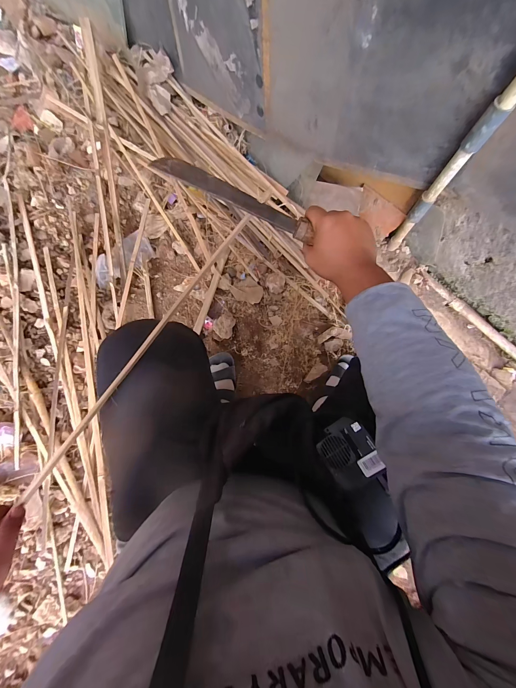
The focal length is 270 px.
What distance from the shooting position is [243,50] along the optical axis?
0.628 m

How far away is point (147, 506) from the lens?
1.285ft

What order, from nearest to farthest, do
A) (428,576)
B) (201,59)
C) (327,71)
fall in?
1. (428,576)
2. (327,71)
3. (201,59)

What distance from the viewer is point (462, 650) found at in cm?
17.1

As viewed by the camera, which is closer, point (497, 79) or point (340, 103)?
point (497, 79)

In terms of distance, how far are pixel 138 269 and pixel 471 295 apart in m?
0.970

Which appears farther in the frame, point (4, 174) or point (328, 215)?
point (4, 174)

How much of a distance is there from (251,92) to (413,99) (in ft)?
1.343

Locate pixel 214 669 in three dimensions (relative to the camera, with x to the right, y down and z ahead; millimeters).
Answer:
(-28, 208, 170)

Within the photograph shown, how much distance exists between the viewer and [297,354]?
2.610ft

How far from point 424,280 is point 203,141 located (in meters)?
0.814

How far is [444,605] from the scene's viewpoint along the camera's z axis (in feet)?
0.625

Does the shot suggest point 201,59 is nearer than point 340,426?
No

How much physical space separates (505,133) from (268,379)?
0.697m

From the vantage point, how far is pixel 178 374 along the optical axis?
0.413 metres

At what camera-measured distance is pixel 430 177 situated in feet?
1.925

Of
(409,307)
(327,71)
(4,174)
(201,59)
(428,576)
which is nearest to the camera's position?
(428,576)

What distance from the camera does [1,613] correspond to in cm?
64.2

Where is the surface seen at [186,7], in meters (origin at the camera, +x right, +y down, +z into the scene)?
(-0.186, -0.881, 0.695)

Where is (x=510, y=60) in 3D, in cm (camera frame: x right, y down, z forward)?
(36.9, -41.4, 38.7)

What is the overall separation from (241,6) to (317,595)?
98.2 centimetres

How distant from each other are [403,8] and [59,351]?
101.4cm

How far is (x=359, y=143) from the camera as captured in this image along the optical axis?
59.9 centimetres
